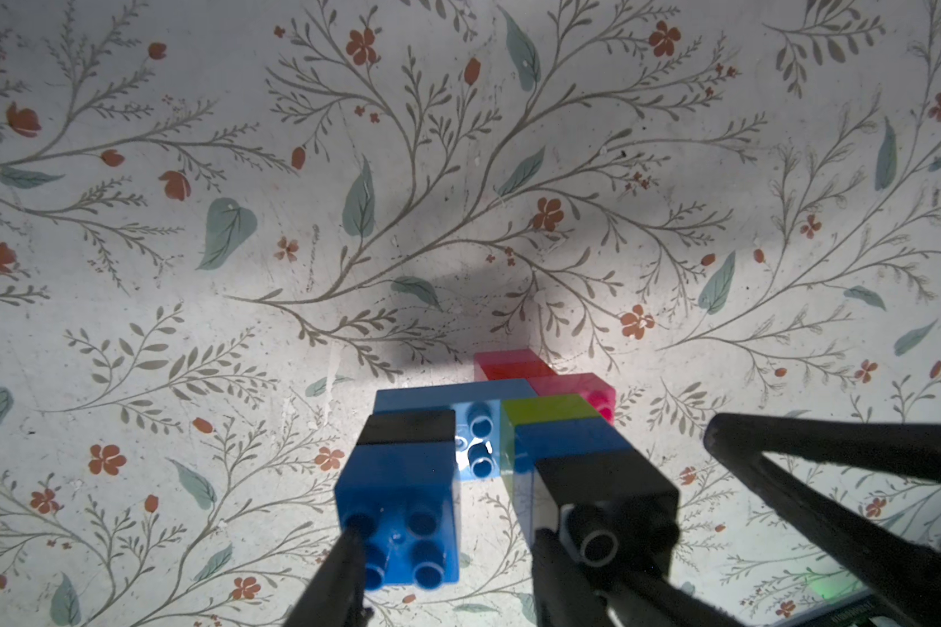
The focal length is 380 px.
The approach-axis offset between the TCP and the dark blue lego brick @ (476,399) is 55 millimetres.
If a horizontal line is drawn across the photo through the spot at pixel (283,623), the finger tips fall above it.
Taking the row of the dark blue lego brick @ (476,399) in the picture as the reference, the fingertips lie below it.
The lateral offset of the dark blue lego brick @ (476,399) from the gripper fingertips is 6 millimetres to the right.
